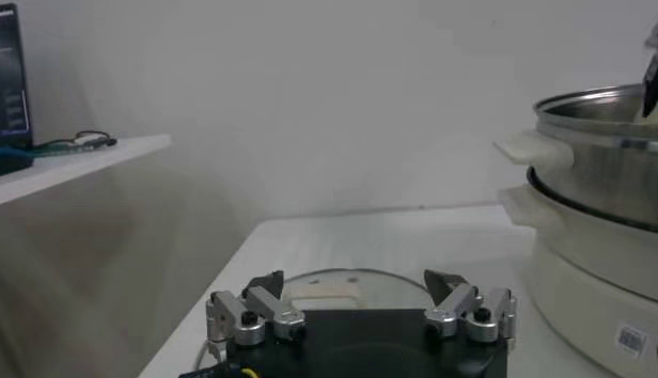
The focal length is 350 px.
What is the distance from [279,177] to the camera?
2.378ft

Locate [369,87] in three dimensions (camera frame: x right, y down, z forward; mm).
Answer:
(74, -187, 645)

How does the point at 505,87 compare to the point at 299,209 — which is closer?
the point at 505,87

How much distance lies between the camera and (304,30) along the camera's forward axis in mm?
633

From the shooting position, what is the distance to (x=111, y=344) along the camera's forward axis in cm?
93.9

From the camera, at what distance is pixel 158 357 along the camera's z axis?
0.395 meters

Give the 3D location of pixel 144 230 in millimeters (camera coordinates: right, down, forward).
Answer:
(-424, 95, 811)

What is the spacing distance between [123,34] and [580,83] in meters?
0.843

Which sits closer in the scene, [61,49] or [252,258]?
[252,258]

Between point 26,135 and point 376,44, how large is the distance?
646mm

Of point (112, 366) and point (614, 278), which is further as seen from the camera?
point (112, 366)

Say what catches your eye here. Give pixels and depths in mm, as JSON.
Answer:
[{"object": "cover", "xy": [391, 281], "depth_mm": 469}, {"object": "steamer", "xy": [611, 155], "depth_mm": 244}]

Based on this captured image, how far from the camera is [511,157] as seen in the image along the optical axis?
29.8 cm

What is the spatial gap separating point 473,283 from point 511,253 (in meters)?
0.098

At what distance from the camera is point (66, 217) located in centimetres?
83.2

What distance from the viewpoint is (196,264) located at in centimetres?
82.0

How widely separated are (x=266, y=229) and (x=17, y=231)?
0.658m

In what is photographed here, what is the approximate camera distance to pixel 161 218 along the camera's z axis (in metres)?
0.795
